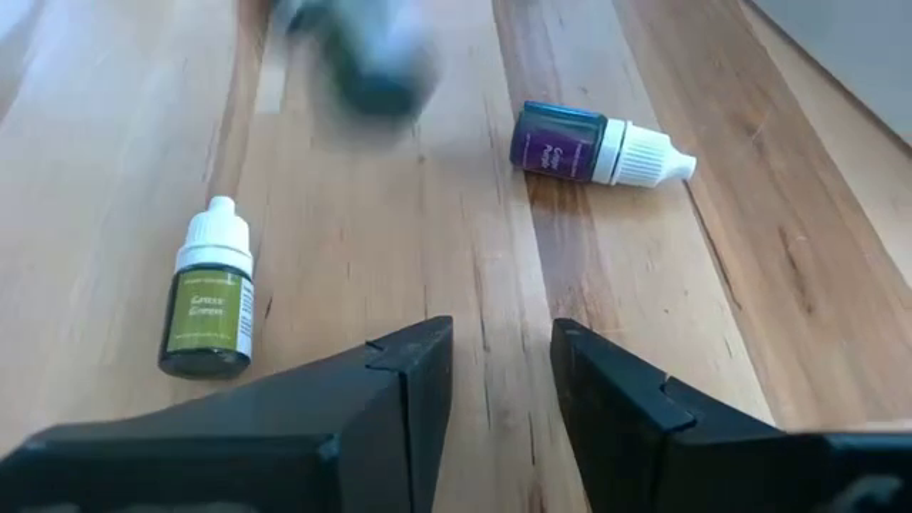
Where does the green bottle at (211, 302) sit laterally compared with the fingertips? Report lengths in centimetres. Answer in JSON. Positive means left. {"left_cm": 7}
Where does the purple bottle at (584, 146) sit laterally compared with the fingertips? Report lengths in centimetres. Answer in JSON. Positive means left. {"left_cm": -2}
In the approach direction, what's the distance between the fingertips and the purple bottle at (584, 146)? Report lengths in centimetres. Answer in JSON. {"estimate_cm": 3}
